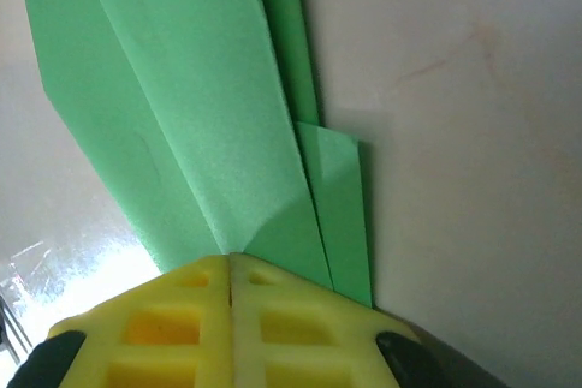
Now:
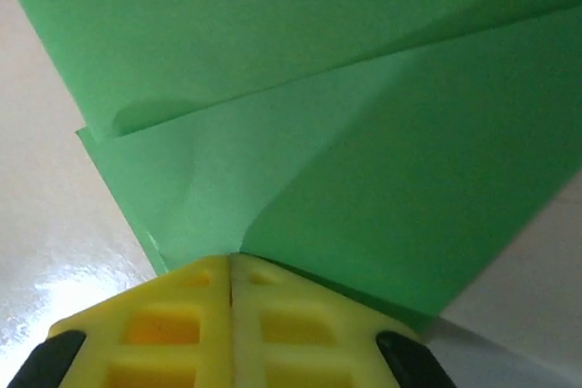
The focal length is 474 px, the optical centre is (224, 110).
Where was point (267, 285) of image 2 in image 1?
on the gripper
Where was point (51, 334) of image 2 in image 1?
on the gripper
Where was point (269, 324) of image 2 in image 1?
on the gripper
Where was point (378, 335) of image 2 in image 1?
on the gripper
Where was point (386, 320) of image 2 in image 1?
on the gripper
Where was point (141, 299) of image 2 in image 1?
on the gripper
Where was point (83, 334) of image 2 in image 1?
on the gripper
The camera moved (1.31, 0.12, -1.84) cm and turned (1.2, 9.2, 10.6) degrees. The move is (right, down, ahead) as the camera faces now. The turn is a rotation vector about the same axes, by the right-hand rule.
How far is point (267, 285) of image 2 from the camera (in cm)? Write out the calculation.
Same point in image 1: it moves with the camera, so can't triangulate
Depth by eye: about 7.8 cm
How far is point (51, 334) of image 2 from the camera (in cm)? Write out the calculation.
Same point in image 1: it moves with the camera, so can't triangulate
Depth by eye: about 6.3 cm
